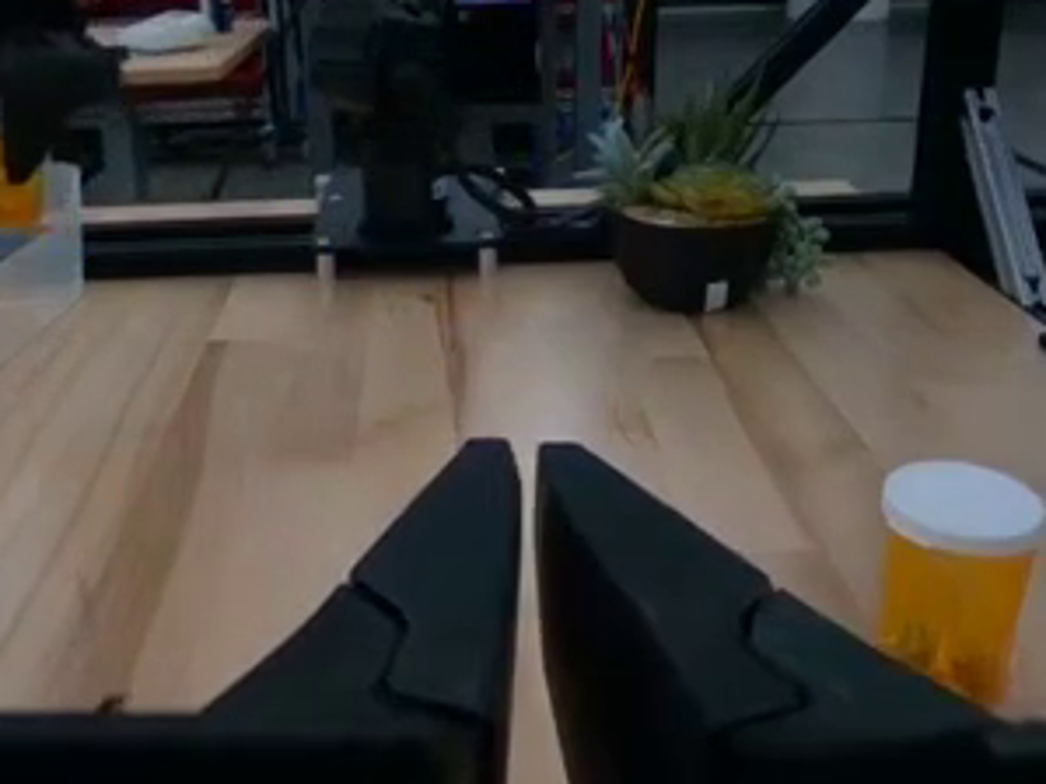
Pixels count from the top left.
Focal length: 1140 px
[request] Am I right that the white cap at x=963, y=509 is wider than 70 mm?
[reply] No.
